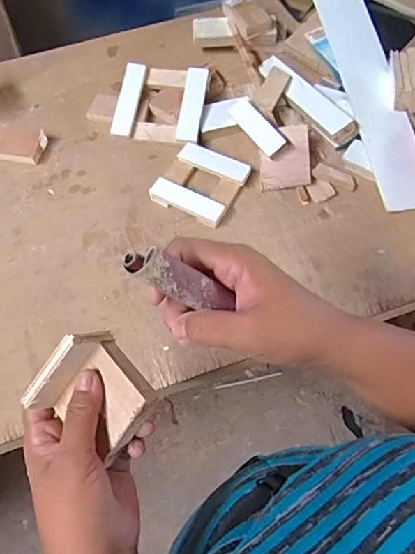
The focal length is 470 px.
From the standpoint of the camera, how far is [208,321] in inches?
11.15

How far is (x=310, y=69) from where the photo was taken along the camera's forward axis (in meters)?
0.652

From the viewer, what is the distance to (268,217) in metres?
0.569

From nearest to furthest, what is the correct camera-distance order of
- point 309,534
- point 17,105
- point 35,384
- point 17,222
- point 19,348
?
1. point 309,534
2. point 35,384
3. point 19,348
4. point 17,222
5. point 17,105

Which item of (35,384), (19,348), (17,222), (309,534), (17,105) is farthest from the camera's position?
(17,105)

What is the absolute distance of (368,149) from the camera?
581 millimetres

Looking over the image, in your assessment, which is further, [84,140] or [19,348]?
[84,140]

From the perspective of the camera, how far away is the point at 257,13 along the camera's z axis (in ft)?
2.061

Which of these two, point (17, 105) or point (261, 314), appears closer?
point (261, 314)

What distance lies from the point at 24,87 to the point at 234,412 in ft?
2.983

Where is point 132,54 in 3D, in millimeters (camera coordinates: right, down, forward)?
(-110, -328, 677)

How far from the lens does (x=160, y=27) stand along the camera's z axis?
27.47 inches

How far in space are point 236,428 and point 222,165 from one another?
832 millimetres

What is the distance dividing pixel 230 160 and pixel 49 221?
9.16 inches

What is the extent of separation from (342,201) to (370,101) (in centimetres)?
13.7

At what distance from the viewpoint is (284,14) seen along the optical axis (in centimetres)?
70.7

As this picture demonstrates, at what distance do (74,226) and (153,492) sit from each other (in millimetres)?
856

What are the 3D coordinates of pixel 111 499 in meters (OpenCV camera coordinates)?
(-0.060, 0.139, 0.304)

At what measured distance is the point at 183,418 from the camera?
48.29 inches

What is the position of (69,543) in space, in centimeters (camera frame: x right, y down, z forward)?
(-8.1, 15.5, 28.3)

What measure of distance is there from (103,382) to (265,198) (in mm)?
340

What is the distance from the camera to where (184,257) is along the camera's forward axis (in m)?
0.290

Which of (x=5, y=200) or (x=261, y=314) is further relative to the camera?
(x=5, y=200)
